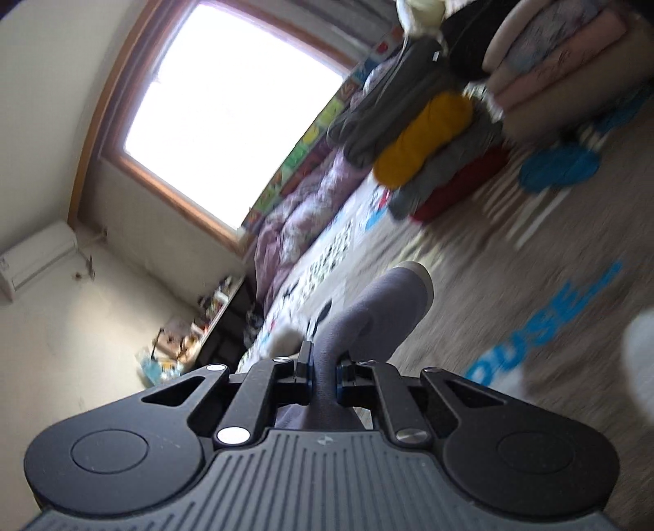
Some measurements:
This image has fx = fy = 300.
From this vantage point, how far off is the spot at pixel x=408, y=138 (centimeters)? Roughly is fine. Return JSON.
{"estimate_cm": 39}
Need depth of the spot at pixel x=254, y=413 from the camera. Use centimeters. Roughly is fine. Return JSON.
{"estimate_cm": 6}
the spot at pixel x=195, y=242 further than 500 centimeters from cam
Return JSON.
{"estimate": false}
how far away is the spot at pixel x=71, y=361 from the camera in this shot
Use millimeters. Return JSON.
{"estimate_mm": 1459}
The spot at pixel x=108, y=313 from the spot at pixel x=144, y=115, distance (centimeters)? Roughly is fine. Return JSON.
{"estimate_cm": 156}
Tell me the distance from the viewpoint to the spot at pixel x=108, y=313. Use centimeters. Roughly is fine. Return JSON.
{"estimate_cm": 189}
